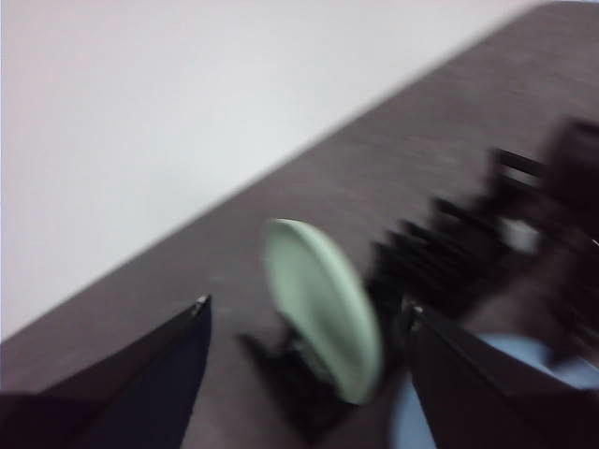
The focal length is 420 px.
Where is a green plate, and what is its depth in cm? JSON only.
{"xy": [323, 310], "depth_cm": 46.3}
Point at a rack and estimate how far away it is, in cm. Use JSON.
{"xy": [449, 253], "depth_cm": 46.0}
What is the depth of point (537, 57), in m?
0.80
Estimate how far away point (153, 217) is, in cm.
77.7
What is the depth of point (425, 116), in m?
0.79
